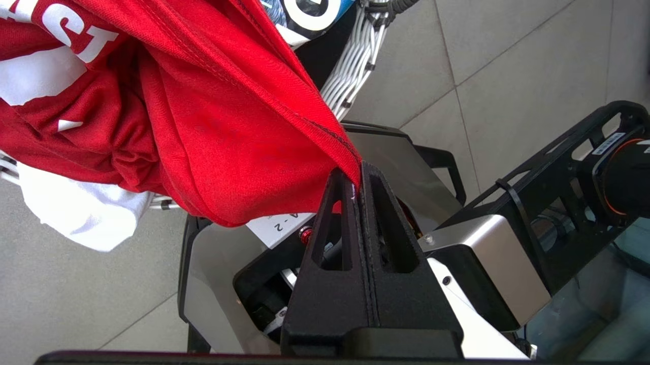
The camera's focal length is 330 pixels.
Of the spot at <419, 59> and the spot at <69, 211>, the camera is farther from the spot at <419, 59>.
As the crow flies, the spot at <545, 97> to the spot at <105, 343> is 137.0 centimeters.
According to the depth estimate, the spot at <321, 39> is 31.4 centimeters from the camera.
